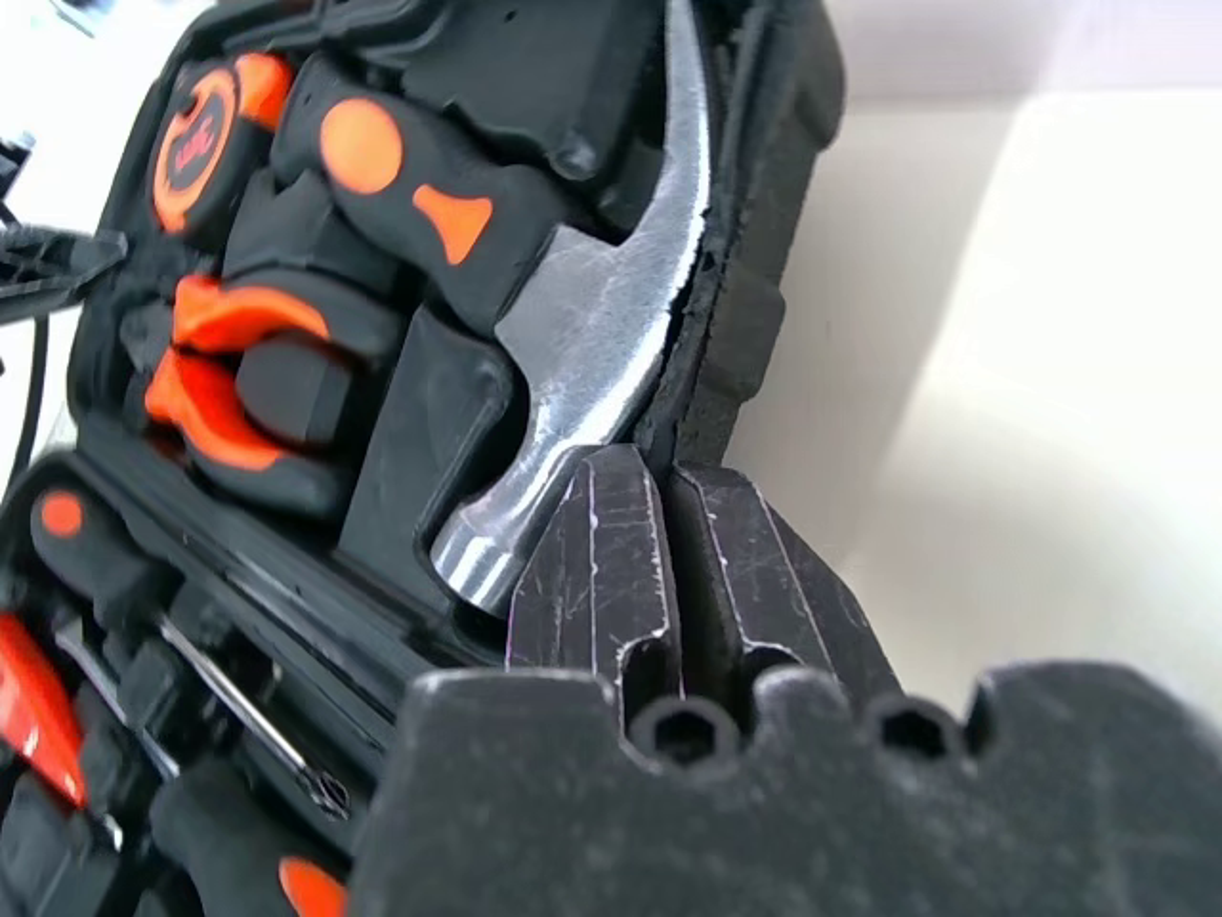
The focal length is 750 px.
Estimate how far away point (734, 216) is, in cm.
9.9
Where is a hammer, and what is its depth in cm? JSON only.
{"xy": [573, 363], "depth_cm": 11.1}
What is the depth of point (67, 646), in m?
0.199
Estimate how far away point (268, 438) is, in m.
0.175
